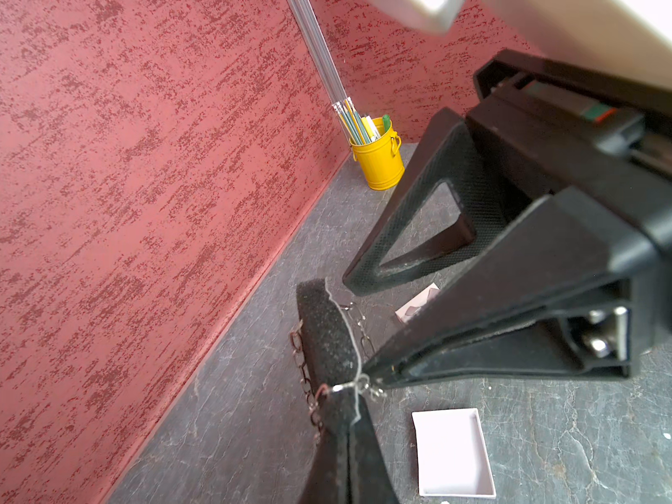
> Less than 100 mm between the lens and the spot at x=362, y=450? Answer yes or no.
Yes.
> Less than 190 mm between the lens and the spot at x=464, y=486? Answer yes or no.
No.
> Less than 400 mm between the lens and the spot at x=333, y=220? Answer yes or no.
No.
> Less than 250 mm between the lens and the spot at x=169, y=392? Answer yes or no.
No.
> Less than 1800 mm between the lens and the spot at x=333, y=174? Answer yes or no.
Yes.
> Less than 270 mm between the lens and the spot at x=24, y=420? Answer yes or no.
No.
